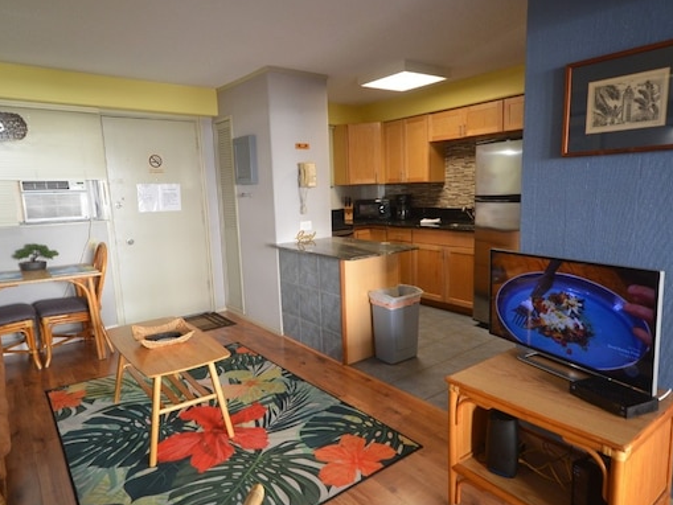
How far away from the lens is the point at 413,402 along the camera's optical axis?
2.74 meters

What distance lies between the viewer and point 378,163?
5.29 meters

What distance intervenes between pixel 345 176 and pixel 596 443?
14.7 ft

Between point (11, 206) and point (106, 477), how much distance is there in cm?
270

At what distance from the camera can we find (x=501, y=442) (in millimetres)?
1755

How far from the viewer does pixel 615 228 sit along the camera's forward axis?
6.07ft

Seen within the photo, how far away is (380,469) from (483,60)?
338 centimetres

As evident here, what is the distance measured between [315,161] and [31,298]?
2.91 meters

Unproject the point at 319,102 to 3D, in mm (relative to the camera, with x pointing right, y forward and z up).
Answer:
(-170, 3990, 1440)

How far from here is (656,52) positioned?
1.67m

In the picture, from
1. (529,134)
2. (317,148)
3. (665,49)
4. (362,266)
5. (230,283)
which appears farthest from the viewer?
(230,283)

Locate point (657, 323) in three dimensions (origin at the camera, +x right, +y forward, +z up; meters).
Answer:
(1.07, 1.45, -0.23)

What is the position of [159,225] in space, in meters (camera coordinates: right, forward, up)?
(-1.90, 4.39, 0.29)

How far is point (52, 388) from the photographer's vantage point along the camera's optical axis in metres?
3.01

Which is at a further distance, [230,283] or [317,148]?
[230,283]

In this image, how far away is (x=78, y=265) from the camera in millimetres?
3832

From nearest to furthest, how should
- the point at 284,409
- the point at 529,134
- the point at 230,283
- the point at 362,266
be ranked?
the point at 529,134, the point at 284,409, the point at 362,266, the point at 230,283

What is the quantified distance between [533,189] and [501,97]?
2420 millimetres

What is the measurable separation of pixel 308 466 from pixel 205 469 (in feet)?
1.71

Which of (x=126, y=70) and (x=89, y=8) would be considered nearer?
(x=89, y=8)

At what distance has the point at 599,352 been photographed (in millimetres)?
1637

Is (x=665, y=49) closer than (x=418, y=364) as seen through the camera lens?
Yes

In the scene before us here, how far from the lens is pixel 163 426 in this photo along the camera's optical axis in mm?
2492
